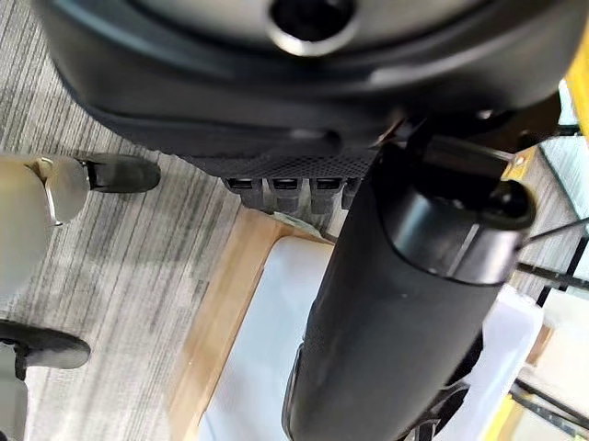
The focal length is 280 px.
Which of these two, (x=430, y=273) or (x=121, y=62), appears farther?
(x=430, y=273)

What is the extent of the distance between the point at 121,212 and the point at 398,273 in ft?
1.890

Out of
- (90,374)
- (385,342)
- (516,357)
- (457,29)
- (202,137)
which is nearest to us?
(457,29)

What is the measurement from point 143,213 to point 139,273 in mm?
122

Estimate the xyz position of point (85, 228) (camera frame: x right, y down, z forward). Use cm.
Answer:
(-39.4, -0.4, 49.5)

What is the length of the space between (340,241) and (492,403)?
59.7cm

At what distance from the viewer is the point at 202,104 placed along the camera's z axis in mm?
51

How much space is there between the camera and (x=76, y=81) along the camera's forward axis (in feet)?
0.166

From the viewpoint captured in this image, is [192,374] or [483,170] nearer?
[483,170]

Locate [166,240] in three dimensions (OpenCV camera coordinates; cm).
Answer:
(-28.5, 2.0, 56.2)

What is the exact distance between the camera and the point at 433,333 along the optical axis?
0.079 meters

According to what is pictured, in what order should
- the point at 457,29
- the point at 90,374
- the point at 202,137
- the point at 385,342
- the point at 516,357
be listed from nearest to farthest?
the point at 457,29, the point at 202,137, the point at 385,342, the point at 516,357, the point at 90,374

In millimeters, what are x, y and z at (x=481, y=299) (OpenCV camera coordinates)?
(46, 19, 74)

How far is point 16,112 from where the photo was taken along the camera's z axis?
418mm

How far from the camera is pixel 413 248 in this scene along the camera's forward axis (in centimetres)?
6.9

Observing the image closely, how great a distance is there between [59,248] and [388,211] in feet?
2.017

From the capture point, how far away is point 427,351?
82 mm

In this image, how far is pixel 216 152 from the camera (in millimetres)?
70

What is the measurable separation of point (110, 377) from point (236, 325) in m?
0.310

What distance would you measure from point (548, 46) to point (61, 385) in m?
0.791

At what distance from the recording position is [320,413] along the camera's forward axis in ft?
0.347

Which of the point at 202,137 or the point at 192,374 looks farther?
the point at 192,374

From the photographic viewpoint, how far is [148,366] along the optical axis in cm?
61.3
